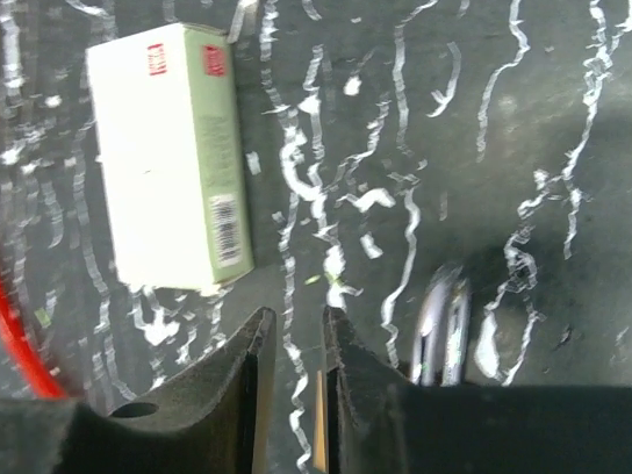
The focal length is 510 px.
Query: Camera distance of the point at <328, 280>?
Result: ~232 millimetres
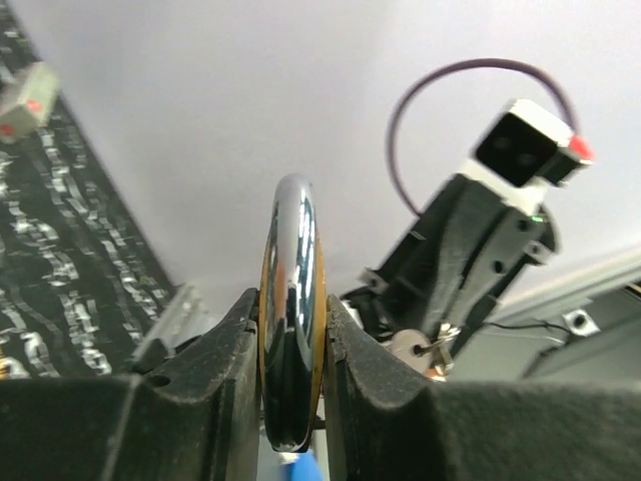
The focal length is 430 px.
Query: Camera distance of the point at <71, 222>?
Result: ~565 millimetres
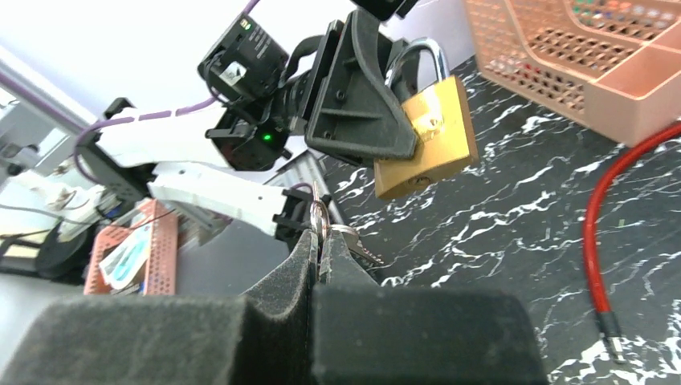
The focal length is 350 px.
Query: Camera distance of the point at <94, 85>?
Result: ~627 millimetres
